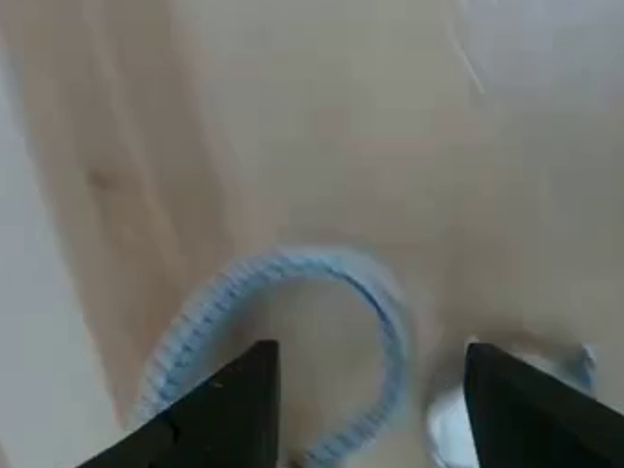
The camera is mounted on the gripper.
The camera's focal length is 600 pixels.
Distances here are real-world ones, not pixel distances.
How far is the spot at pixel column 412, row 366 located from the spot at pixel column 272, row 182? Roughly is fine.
2 inches

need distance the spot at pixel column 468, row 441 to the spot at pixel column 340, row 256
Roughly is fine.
2 inches

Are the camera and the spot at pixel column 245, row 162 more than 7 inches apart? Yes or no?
no

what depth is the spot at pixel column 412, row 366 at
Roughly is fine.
5 inches

